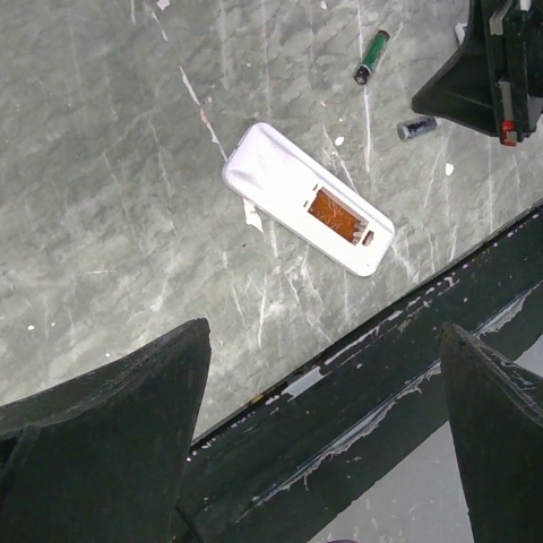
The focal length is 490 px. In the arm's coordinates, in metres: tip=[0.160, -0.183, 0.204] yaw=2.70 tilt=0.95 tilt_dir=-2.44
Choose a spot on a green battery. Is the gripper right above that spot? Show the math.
Green battery: at (376, 45)
Where the gripper would land: (186, 286)
Offset right in the picture ≈ 0.134 m
Offset up in the picture ≈ 0.176 m
Picture right, in the arm's axes = (cos(yaw), sin(yaw)) = (cos(2.70), sin(2.70)) = (-0.904, 0.427)
Picture up, in the arm's axes = (-sin(yaw), cos(yaw)) = (-0.427, -0.904)
Move = offset right * picture right + offset up * picture up = 0.134 * (-0.904, 0.427) + 0.176 * (-0.427, -0.904) = (-0.196, -0.102) m
New position = tip + move = (0.160, -0.183) + (-0.196, -0.102) = (-0.036, -0.285) m
Length of the move = sqrt((-0.196)^2 + (-0.102)^2) = 0.221 m
Lined up (within 0.02 m)? 0.221 >= 0.02, so no
